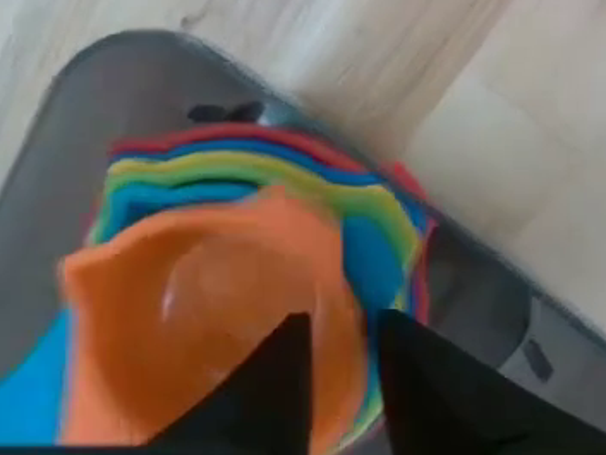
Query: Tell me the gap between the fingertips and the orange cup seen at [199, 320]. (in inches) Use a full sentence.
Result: From the fingertips, the distance to the orange cup seen at [199, 320] comes to 1.6 in.
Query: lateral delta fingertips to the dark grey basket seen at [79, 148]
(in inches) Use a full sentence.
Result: Taken left-right from the claw, the dark grey basket seen at [79, 148] is located 3.3 in to the left.
